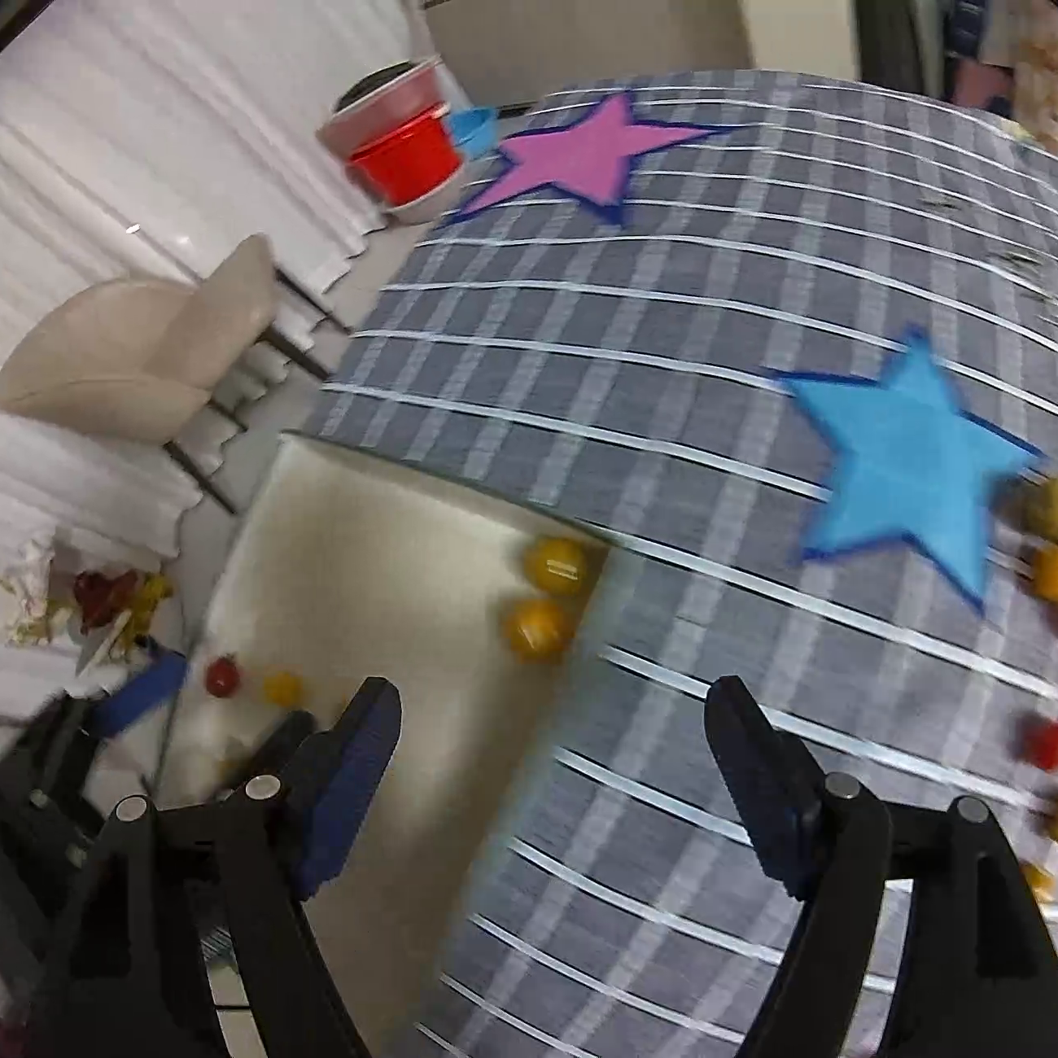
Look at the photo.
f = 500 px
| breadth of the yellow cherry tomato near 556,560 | 24mm. |
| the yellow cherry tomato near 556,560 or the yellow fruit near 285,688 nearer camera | The yellow cherry tomato. |
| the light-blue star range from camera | 162mm. |
